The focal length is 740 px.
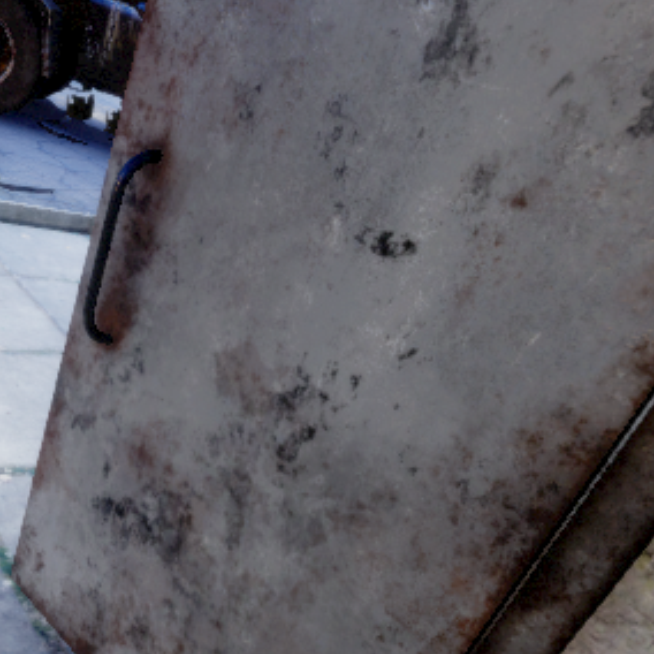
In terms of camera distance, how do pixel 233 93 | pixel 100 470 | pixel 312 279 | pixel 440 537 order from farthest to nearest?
pixel 100 470, pixel 233 93, pixel 312 279, pixel 440 537

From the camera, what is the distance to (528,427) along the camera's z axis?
3.79 feet

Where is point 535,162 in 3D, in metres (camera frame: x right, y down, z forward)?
(0.28, -0.21, 1.16)

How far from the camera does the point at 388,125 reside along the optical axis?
1288 mm

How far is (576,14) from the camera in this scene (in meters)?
1.14

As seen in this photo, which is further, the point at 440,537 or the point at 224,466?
the point at 224,466

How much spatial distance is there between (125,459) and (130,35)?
722cm

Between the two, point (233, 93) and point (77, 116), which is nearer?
point (233, 93)

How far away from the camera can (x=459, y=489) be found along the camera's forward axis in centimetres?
121

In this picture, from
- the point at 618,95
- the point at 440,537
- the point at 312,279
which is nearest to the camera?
the point at 618,95

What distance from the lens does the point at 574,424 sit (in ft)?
3.67

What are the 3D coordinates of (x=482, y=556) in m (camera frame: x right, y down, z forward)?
(0.25, 0.37, 1.19)

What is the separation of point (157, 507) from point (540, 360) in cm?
90

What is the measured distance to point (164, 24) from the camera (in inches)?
61.4

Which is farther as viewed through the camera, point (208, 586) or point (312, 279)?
point (208, 586)

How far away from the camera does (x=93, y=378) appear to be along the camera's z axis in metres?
1.73

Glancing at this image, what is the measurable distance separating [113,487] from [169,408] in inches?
11.4

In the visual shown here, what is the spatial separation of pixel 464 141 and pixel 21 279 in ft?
12.6

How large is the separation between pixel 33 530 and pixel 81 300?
686 mm

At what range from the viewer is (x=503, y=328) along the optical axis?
1.18m

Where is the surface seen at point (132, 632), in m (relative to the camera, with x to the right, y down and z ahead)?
(-0.48, 0.76, 1.68)

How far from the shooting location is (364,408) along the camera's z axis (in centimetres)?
131

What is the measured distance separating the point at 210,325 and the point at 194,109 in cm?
41
